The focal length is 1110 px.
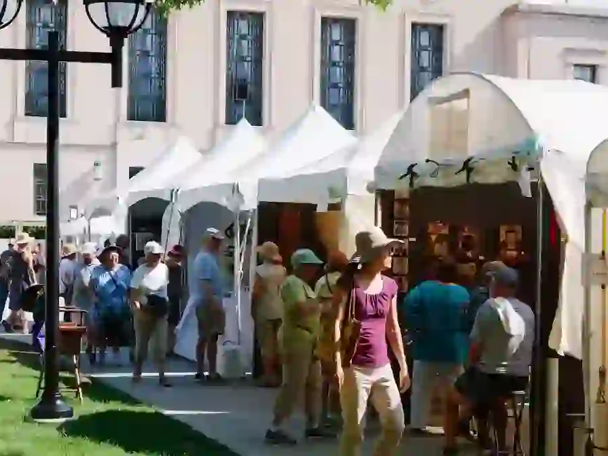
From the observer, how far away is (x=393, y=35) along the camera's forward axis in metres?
33.3

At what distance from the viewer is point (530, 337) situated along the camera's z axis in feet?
25.7

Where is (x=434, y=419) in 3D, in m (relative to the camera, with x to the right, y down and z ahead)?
(1.12, 1.65, 9.59)

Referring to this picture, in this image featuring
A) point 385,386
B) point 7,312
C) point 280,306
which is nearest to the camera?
point 385,386

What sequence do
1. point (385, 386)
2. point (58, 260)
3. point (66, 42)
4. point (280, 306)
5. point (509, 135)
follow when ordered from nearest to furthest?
point (385, 386), point (509, 135), point (58, 260), point (280, 306), point (66, 42)

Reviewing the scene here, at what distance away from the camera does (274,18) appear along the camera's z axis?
3215 centimetres

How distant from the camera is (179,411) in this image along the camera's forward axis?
11008 mm

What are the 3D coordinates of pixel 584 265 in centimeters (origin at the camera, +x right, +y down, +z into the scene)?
(182, 24, 726)

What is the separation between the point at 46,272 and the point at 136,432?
1.66 metres

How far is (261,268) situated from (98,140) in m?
20.2

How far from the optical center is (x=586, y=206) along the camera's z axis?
7.14 metres

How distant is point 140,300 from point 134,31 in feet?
12.0

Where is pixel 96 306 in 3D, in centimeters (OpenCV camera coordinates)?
(-267, 101, 1423)

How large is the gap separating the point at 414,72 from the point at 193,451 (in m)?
26.1

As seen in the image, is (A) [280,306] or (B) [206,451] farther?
(A) [280,306]

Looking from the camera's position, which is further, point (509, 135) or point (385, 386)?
point (509, 135)

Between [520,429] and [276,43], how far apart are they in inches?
989

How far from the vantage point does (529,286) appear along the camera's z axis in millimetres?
9686

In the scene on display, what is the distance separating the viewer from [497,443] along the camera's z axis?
793 cm

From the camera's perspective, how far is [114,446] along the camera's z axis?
887 cm

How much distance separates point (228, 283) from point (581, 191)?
7741mm

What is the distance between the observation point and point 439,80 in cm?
974

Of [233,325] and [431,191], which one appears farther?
[233,325]
